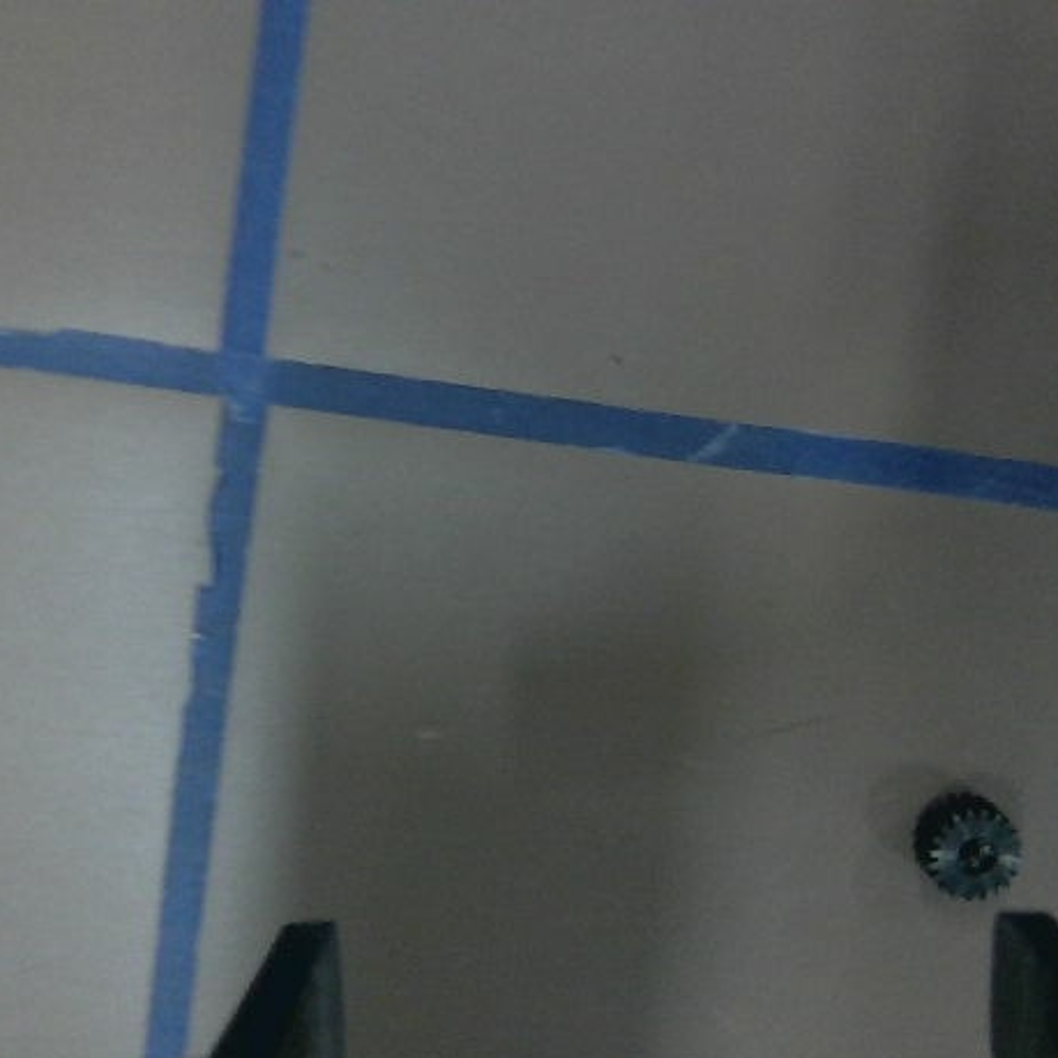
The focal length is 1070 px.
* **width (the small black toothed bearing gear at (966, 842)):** 25 mm.
